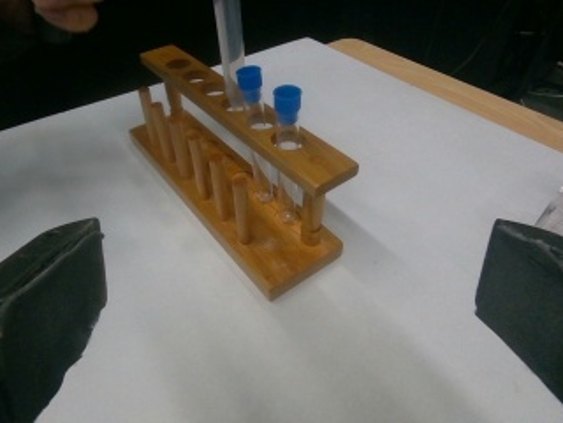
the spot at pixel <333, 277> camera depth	28 cm.
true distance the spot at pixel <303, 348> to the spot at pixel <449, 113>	33 cm.
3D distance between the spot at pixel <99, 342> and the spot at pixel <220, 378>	8 cm.
